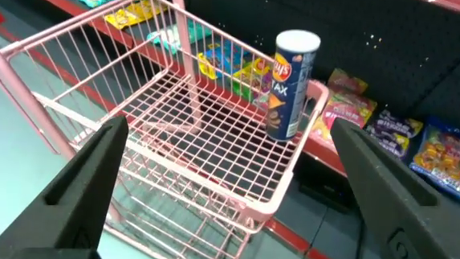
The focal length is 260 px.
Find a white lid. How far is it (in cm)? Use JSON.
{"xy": [300, 41], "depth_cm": 41.6}
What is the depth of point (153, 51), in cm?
85.5
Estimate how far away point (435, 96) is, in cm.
72.5
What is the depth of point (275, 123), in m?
0.51
